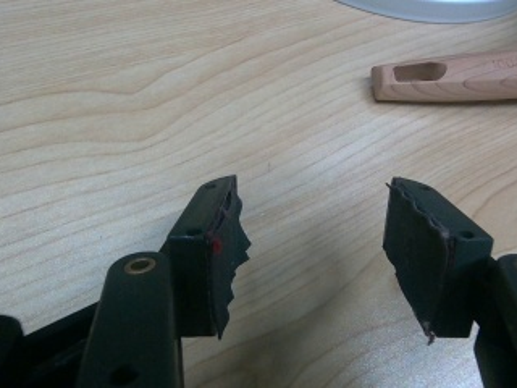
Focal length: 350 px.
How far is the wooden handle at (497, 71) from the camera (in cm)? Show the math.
True span ~ 2.0 cm
Opposite edges: (496, 54), (499, 99)
Apparent span = sqrt((499 - 496)**2 + (99 - 54)**2) = 45 px
Distance from the camera = focal length * true span / apparent span = 350 * 2.0 / 45 = 15.6 cm
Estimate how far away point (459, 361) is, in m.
0.11
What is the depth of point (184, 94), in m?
0.15
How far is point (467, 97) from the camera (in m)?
0.16
